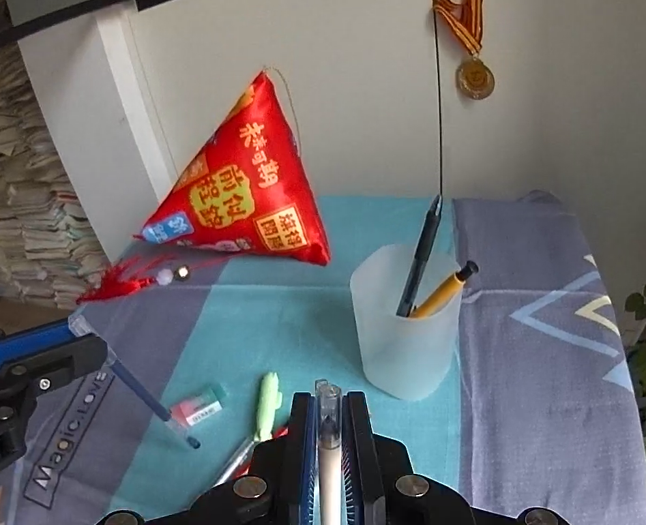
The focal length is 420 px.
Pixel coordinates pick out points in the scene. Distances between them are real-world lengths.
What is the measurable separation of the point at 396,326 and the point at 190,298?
25.9 centimetres

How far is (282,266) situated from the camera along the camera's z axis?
0.453 m

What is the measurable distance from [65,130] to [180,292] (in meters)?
0.564

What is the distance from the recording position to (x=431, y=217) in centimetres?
27.4

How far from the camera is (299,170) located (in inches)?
17.33

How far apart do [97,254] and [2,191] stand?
16.67 inches

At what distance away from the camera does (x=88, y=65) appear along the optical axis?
625mm

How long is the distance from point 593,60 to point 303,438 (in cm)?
70.2

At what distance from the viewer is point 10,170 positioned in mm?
960

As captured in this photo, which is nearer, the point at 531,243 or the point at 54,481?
the point at 54,481

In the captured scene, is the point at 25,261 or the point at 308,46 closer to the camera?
the point at 308,46

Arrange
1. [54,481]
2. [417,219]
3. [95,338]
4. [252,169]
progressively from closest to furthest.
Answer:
[95,338]
[54,481]
[252,169]
[417,219]

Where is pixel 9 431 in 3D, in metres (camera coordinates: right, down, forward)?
(-0.105, 0.054, 0.103)

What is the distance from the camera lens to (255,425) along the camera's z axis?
307 mm

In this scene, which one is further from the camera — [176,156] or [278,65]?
[176,156]

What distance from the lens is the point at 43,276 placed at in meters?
1.240

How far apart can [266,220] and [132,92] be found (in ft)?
1.612

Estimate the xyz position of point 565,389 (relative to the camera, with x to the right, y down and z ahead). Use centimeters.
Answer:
(19.4, 9.8, 28.4)

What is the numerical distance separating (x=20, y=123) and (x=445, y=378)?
1115mm

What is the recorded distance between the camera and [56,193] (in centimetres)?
98.4

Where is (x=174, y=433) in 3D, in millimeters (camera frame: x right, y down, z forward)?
(-122, 138, 307)

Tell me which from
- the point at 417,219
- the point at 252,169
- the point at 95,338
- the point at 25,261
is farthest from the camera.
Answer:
the point at 25,261

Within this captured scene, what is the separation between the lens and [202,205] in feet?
1.348
